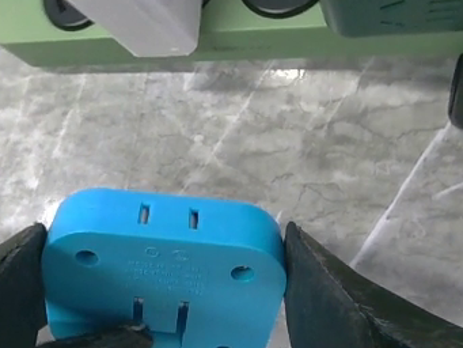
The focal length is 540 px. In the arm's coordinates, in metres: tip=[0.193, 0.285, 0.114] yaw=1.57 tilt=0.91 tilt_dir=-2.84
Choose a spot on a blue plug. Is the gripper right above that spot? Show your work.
Blue plug: at (189, 267)
Where the gripper would land: (163, 241)
Gap right in the picture ≈ 0.011 m
Gap up in the picture ≈ -0.005 m
Picture right, in the arm's axes = (cos(yaw), sin(yaw)) = (cos(1.57), sin(1.57)) = (0.001, 1.000)
Picture up, in the arm's axes = (-sin(yaw), cos(yaw)) = (-1.000, 0.001)
Move = gap right × picture right + gap up × picture up = 0.011 × (0.001, 1.000) + (-0.005) × (-1.000, 0.001) = (0.005, 0.011) m
New position = tip + move = (0.193, 0.285) + (0.005, 0.011) = (0.198, 0.296) m
Distance to move = √(0.005² + 0.011²) = 0.012 m
Lined up (within 0.02 m)? 0.012 < 0.02, so yes
